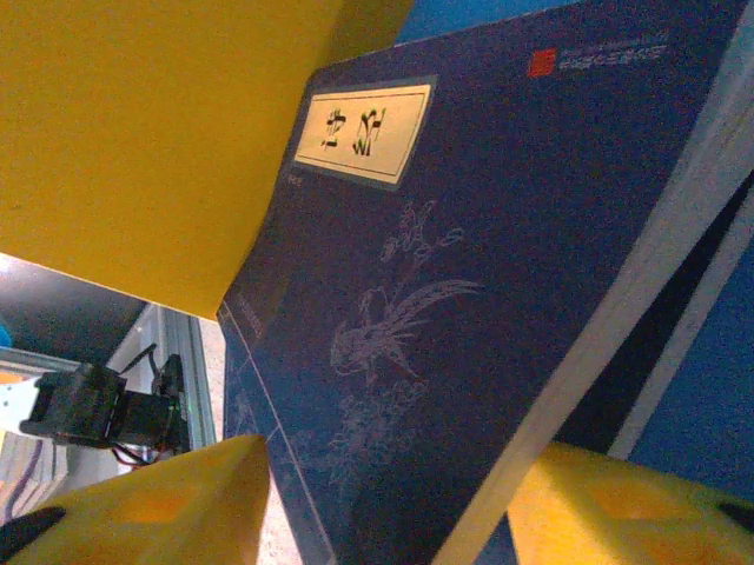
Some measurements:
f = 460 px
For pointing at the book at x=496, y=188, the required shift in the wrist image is up.
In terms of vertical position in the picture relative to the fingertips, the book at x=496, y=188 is further up.
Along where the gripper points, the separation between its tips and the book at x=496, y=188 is 25mm.
